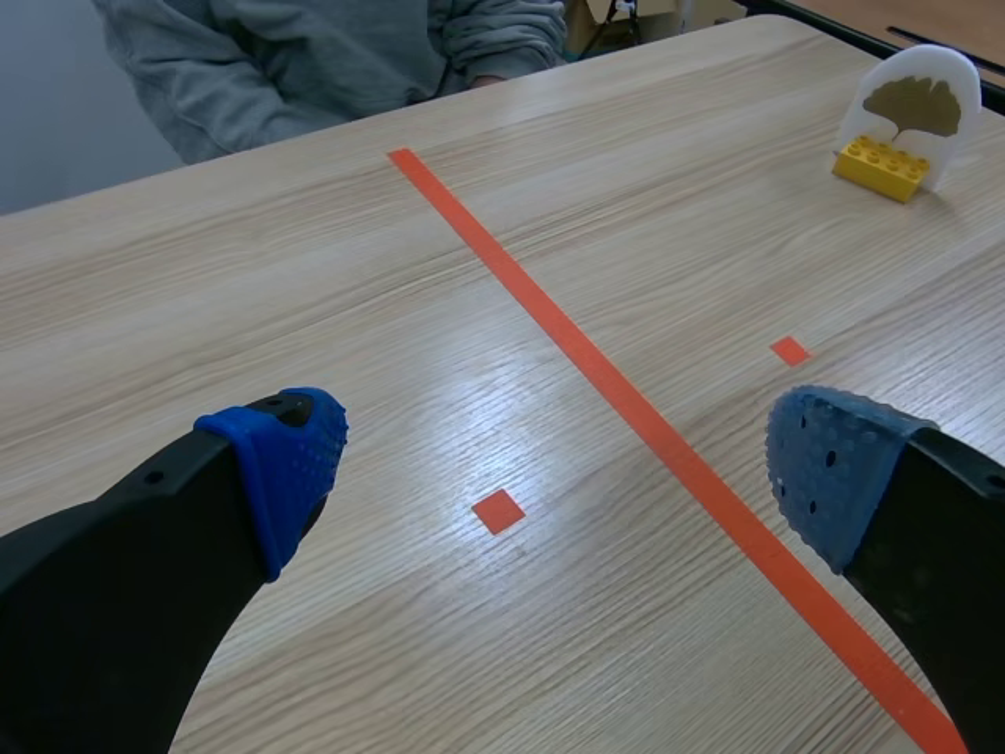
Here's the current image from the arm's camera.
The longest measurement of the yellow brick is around 3 inches.
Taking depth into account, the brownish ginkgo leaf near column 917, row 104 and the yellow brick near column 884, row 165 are 2 inches apart.
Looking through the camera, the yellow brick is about 19 inches away.
